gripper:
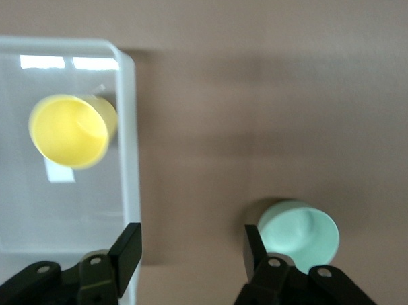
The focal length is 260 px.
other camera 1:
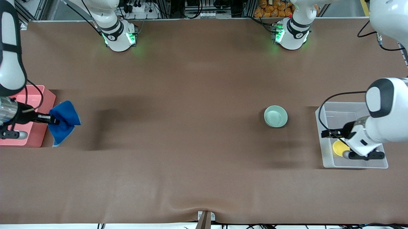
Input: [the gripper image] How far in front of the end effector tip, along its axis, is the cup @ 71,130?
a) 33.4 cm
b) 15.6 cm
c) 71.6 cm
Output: b
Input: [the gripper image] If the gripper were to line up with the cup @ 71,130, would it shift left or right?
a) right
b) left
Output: b
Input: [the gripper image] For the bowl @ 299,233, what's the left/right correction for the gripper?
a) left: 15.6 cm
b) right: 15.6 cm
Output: b
